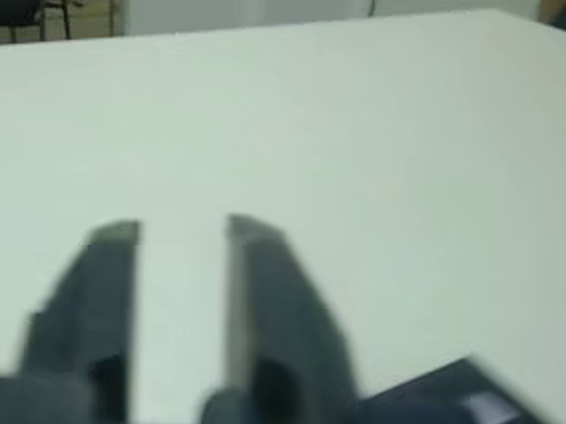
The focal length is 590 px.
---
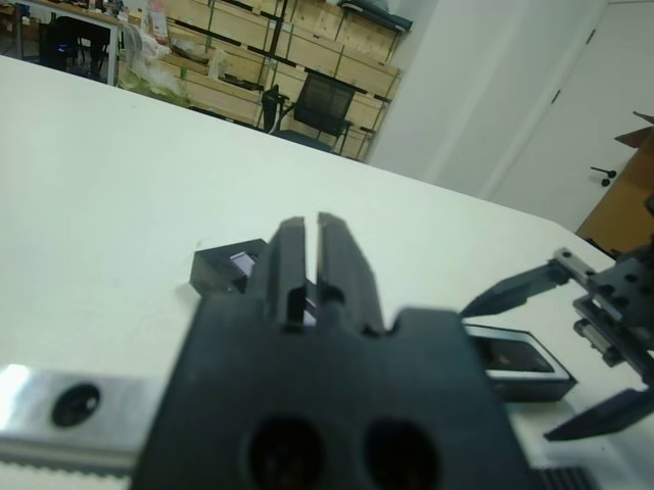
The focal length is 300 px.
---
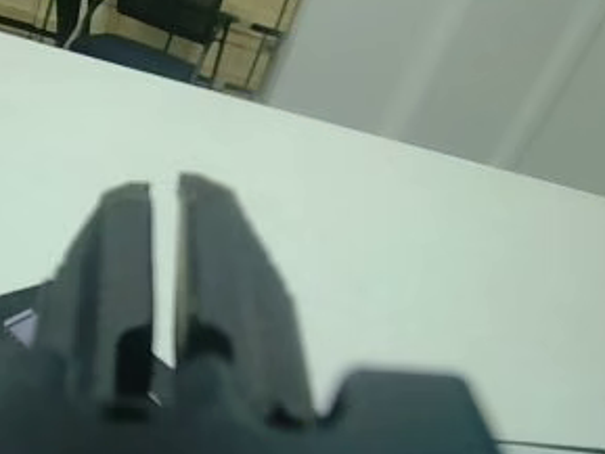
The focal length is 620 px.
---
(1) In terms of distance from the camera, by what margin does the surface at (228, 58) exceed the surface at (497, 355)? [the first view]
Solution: 34.6 cm.
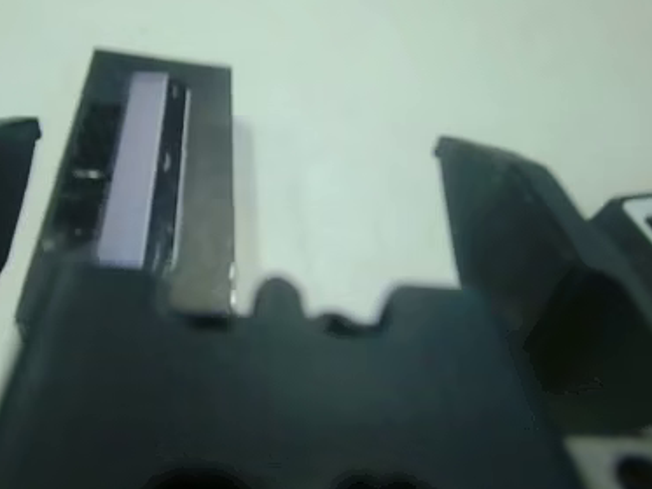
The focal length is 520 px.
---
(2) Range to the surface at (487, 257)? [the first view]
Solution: 36.5 cm.
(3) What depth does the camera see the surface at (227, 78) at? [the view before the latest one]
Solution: 302.0 cm.
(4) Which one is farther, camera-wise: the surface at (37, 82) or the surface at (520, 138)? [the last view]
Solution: The surface at (520, 138).
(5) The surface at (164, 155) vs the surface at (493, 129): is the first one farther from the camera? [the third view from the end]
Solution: No.
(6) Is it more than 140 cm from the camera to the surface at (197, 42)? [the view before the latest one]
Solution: Yes.
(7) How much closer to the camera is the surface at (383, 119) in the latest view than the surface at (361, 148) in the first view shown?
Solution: 23.3 cm.
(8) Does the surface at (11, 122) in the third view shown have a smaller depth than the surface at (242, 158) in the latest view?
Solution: No.
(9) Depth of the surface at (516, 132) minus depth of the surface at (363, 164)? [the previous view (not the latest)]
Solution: 260.2 cm.
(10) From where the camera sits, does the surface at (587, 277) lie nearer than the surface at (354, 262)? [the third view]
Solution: No.
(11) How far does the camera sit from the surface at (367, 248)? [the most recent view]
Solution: 19.7 cm.
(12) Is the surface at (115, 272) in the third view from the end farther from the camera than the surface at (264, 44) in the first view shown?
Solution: No.
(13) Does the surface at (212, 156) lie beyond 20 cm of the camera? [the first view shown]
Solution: Yes.
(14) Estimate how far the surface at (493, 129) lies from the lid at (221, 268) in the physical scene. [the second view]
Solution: 318.1 cm.
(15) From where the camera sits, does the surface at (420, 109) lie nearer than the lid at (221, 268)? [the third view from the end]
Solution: No.
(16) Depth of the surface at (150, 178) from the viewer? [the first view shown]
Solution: 39.2 cm.
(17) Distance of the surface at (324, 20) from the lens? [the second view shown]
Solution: 256.4 cm.
